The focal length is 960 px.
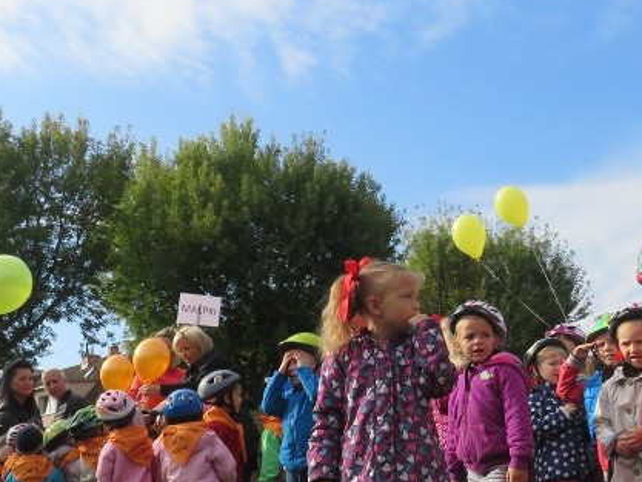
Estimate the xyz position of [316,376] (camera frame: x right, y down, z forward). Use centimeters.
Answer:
(-4, 104, 727)

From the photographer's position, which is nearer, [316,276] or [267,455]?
[267,455]

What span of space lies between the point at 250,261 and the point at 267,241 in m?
0.82

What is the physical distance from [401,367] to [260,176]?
2678 cm

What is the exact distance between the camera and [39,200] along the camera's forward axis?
29410 mm

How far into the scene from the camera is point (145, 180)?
30956mm

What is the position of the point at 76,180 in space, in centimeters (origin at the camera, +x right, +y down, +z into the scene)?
(-750, -179, 2998)

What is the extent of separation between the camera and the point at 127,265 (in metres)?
30.4

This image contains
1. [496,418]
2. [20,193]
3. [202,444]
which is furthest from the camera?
[20,193]

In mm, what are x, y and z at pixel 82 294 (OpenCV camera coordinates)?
(-7473, 1720, 30261)

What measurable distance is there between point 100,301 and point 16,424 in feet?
72.3

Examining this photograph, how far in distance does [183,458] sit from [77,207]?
23335 mm

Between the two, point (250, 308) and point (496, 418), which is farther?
point (250, 308)

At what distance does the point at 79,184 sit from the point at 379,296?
27039mm

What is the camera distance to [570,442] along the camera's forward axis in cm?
640

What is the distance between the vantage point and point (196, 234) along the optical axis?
29513mm

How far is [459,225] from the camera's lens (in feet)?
43.2

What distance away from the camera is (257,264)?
2938cm

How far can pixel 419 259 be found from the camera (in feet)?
126

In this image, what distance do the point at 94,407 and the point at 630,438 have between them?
516cm

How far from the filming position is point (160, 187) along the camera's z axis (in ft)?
101

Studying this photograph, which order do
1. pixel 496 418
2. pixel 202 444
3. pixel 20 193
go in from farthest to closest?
pixel 20 193
pixel 202 444
pixel 496 418

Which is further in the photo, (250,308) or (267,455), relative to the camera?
(250,308)
